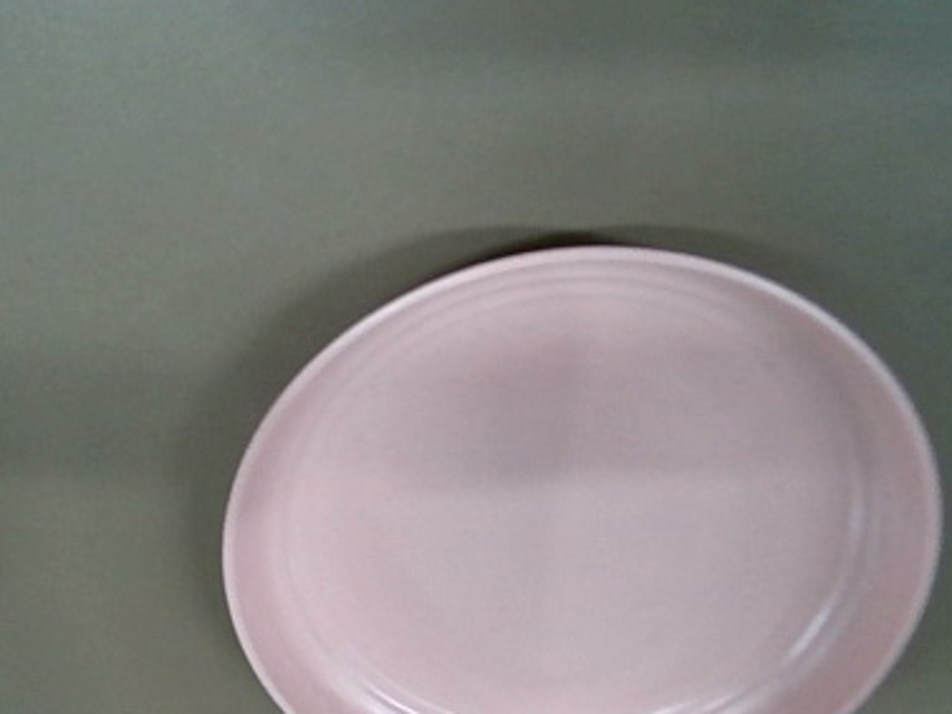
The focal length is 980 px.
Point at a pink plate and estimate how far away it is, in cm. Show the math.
Location: (587, 523)
Edges: (226, 534), (938, 534)
Size in pixels = 938 - 226 = 712 px
Real size ≈ 20.1 cm
Depth = focal length · real size / size in pixels = 980 · 20.1 / 712 = 27.7 cm
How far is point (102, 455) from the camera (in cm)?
29.1
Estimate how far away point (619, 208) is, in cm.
25.2
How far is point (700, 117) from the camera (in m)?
0.240
